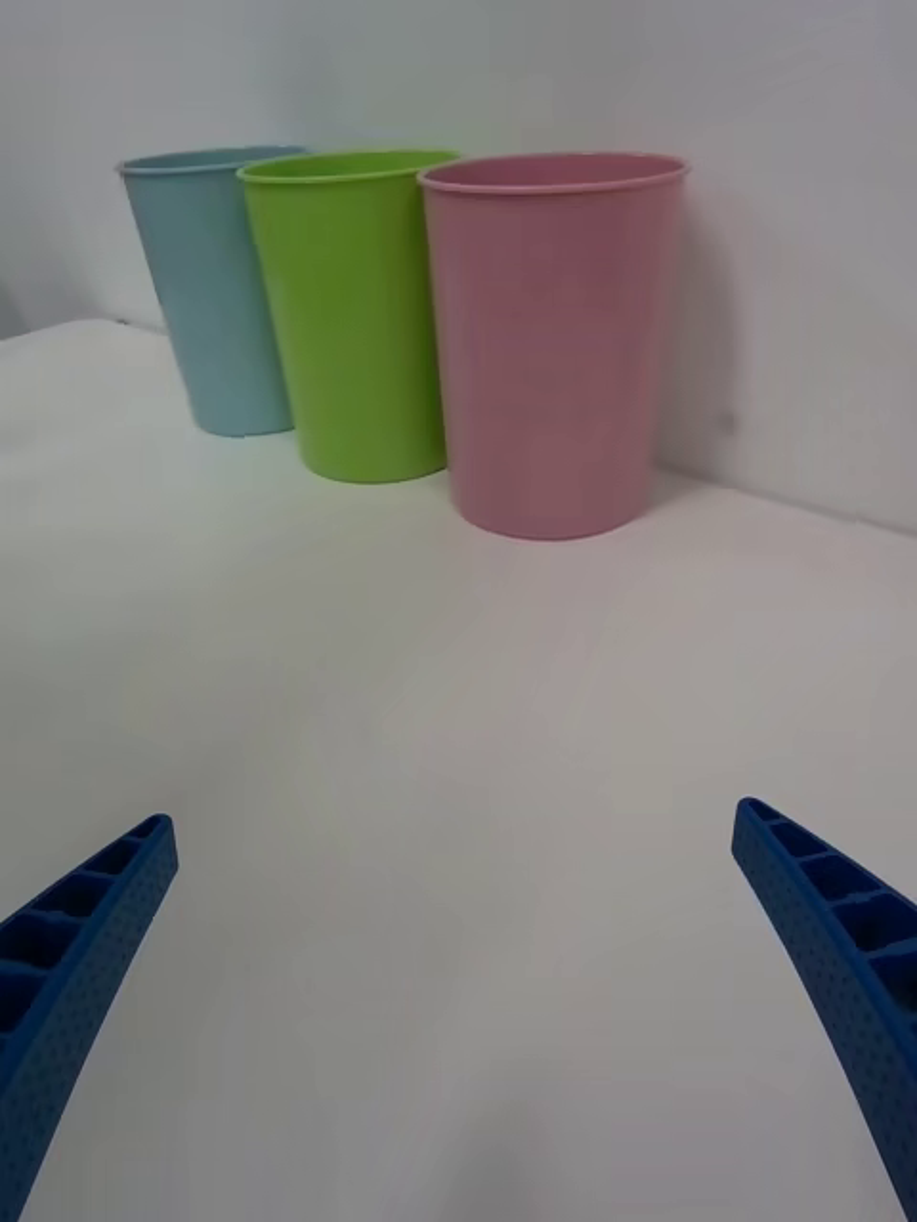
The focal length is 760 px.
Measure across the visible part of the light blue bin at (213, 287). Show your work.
Actual size ≈ 26.9 cm
Opposite edges: (210, 149), (210, 432)
Apparent size = 432 − 149 = 283 px
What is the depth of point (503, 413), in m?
0.481
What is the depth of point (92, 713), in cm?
40.6
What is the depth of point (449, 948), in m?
0.288
